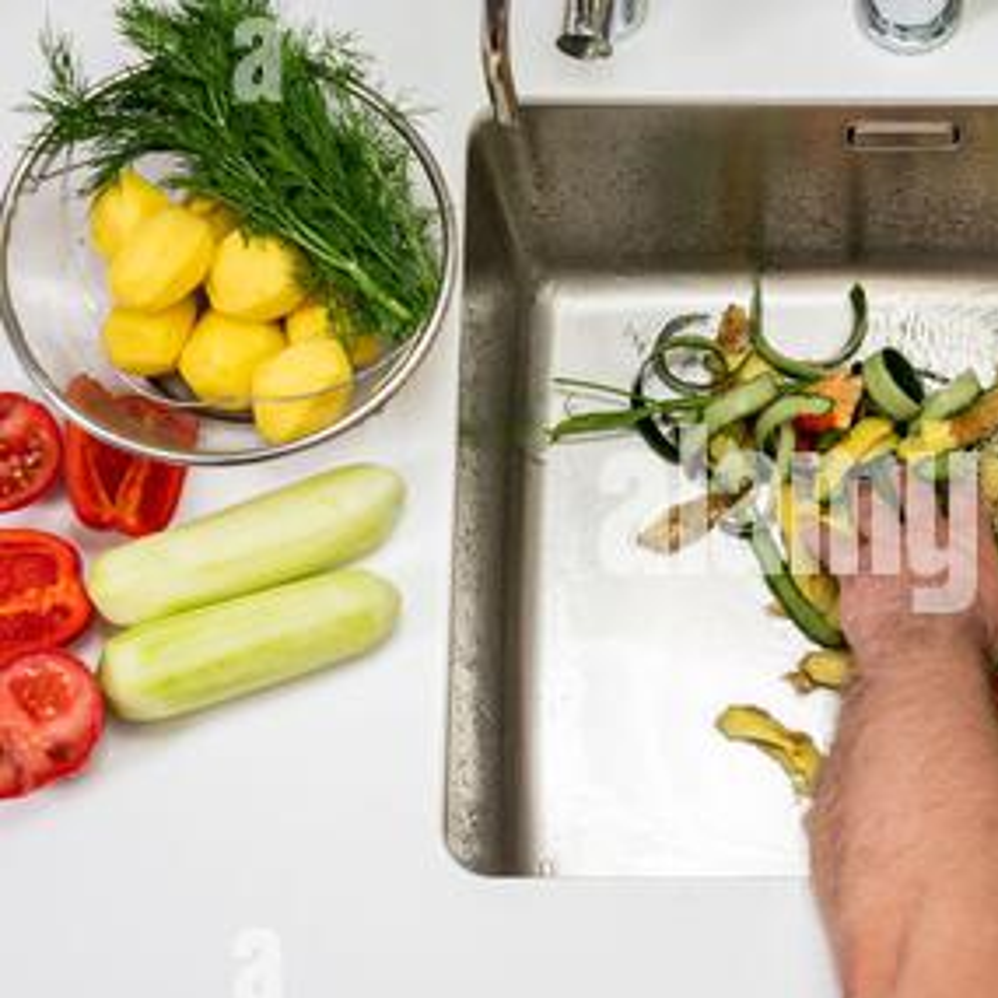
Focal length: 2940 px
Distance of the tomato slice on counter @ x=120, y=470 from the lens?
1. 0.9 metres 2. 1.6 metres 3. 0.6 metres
2
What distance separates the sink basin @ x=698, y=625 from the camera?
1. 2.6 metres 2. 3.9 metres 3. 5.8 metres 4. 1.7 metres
4
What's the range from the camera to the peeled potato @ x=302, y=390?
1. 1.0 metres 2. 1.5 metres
2
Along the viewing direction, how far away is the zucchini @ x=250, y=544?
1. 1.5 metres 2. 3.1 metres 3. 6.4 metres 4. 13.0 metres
1
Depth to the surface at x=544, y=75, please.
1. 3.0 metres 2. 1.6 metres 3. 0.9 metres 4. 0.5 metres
2
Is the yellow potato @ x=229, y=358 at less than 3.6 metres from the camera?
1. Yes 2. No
1
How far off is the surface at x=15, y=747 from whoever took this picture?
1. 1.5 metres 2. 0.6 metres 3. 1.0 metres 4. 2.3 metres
1
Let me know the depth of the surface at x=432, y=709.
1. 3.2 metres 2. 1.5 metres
2
